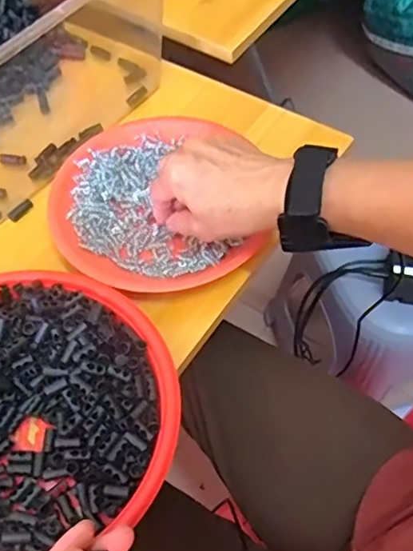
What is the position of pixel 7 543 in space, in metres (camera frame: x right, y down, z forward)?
(-0.129, 0.175, 0.330)

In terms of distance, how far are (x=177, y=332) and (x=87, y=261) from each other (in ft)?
0.312

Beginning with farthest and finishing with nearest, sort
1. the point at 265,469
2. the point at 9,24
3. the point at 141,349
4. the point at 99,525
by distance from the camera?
the point at 9,24, the point at 265,469, the point at 141,349, the point at 99,525

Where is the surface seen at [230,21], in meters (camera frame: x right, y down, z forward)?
(0.059, -0.626, 1.510)

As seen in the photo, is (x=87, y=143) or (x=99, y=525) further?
(x=87, y=143)

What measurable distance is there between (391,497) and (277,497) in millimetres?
109

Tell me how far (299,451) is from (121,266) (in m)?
0.239

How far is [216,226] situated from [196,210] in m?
0.019

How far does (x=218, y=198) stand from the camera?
15.94 inches

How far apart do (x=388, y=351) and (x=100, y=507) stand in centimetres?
44.8

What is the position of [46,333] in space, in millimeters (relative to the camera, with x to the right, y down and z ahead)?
(-119, 46, 404)

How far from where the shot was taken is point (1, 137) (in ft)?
1.864

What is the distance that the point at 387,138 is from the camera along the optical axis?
4.821 feet

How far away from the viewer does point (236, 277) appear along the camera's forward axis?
46.8cm

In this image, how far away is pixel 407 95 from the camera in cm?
137.2

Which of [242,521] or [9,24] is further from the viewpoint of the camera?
[9,24]

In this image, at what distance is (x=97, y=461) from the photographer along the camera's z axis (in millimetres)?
357

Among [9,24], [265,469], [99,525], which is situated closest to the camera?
[99,525]

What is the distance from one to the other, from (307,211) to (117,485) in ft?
0.717

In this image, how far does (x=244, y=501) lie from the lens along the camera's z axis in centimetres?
49.7

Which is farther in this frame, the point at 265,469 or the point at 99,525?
the point at 265,469

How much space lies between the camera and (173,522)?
495 mm

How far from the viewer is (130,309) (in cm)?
42.2
